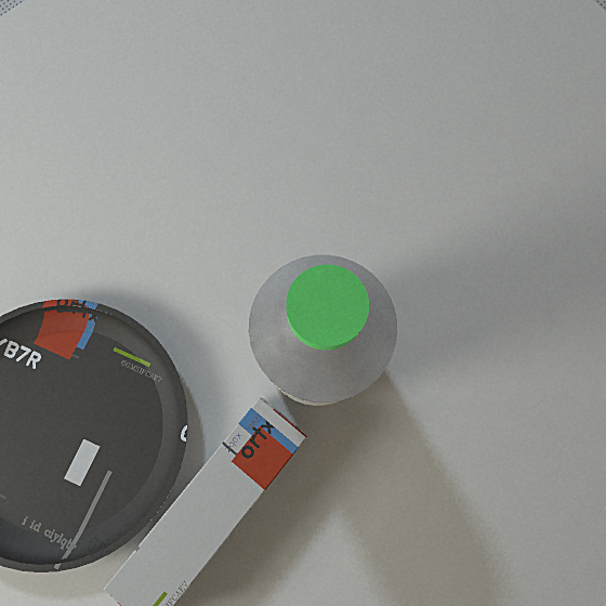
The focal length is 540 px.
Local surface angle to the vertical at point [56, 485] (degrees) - 90°
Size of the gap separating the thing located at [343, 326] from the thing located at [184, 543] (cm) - 1.0cm
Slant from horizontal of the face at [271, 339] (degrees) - 57°
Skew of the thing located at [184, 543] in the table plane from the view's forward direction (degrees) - 40°
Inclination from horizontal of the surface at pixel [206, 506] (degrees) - 0°
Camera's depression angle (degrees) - 78°
